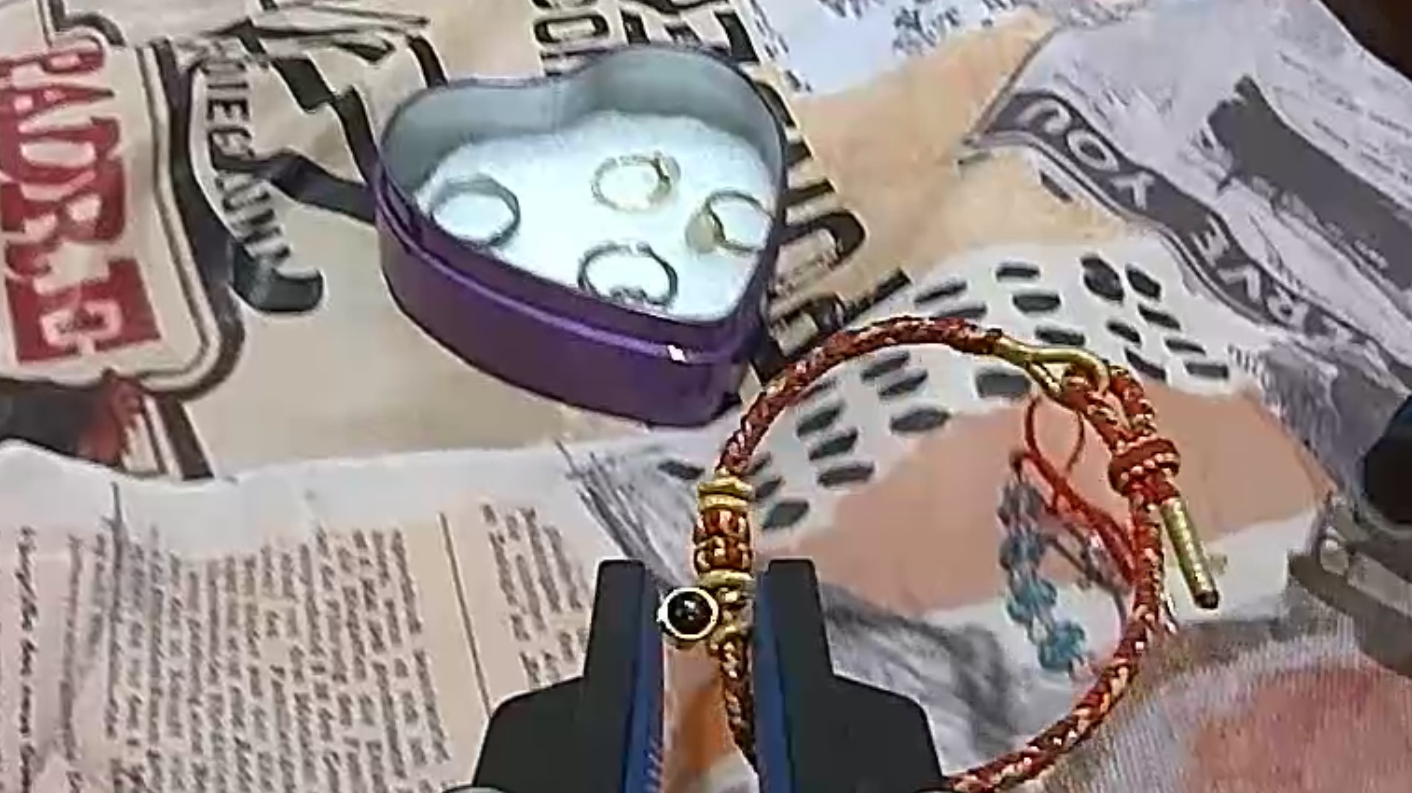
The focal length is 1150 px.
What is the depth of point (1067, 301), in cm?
24.2
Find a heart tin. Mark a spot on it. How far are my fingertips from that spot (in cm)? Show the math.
Where the fingertips would meet: pixel (712, 608), depth ≈ 13.1 cm
Heart tin: pixel (579, 226), depth ≈ 26.5 cm
Ahead = object depth − fingertip depth = 26.5 − 13.1 = 13.4 cm
Right of the fingertips ≈ -3.1 cm
Down from the fingertips ≈ -5.4 cm
Distance = √(ahead² + right² + down²) = √(13.4² + (-3.1)² + (-5.4)²) = 14.8 cm
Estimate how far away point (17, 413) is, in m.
0.22
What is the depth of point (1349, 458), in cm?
21.5
